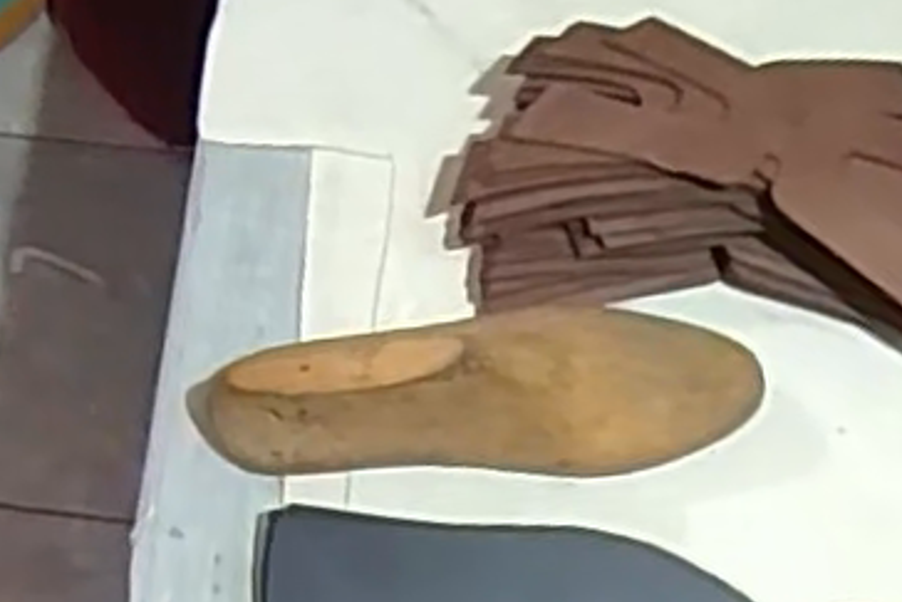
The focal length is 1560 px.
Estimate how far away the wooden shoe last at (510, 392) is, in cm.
67.9
